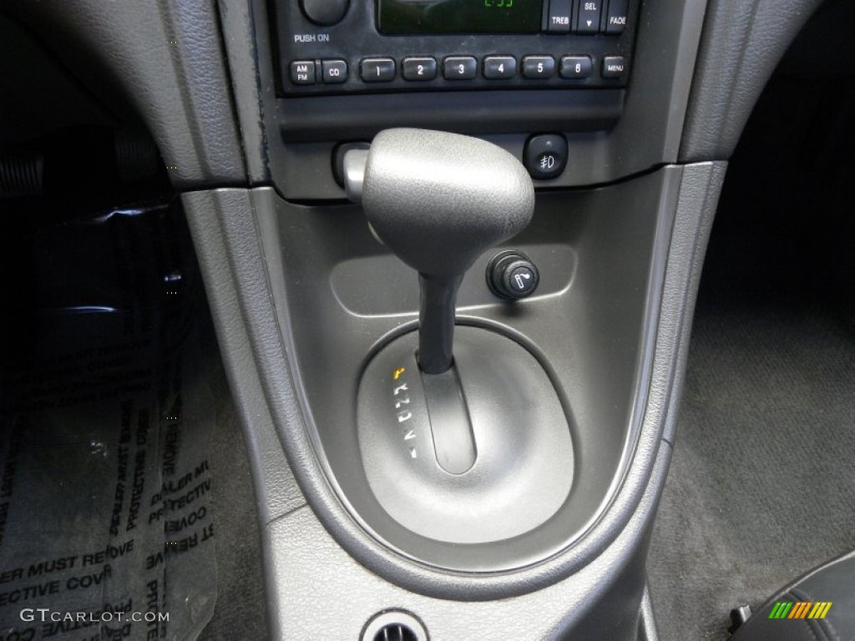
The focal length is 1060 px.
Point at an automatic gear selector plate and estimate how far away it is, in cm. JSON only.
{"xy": [496, 442], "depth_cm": 57.9}
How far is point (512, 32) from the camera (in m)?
0.555
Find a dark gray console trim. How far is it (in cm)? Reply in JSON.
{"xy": [290, 411], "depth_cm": 52.6}
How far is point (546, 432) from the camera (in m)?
0.588
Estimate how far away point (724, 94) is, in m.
0.570
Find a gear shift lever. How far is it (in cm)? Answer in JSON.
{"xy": [439, 214], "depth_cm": 45.9}
